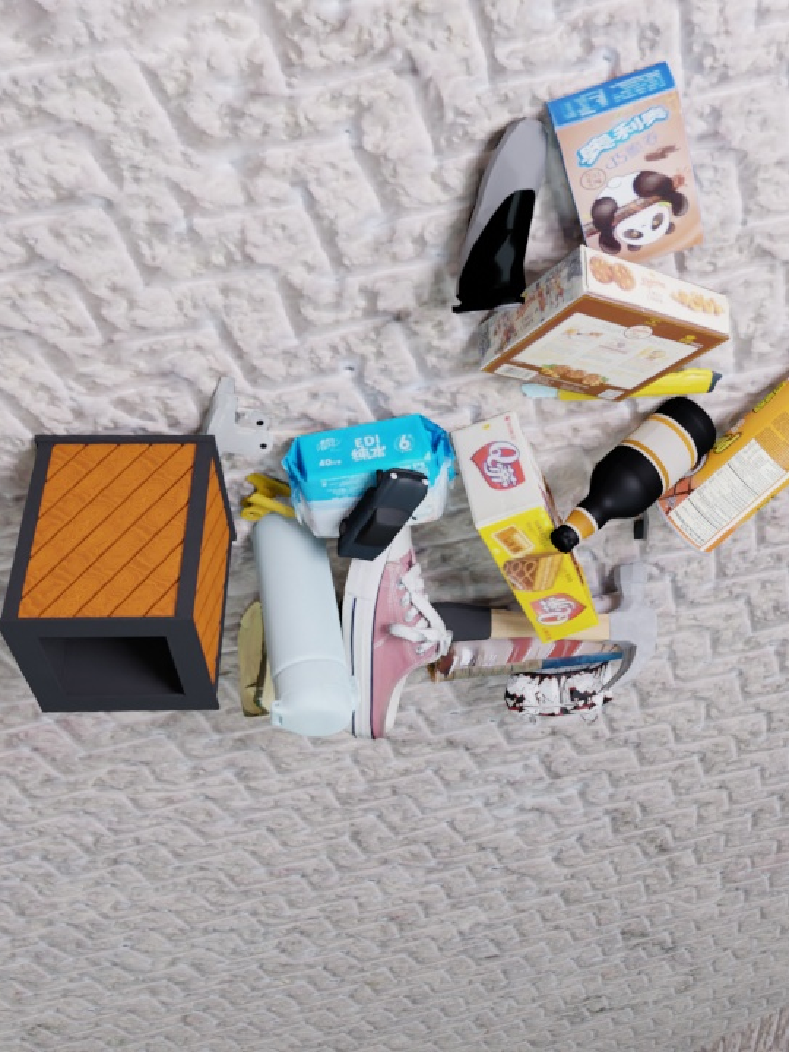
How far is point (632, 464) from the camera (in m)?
1.134
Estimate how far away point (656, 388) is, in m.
1.153
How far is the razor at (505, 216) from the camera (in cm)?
95.5
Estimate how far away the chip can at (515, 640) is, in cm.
142.3
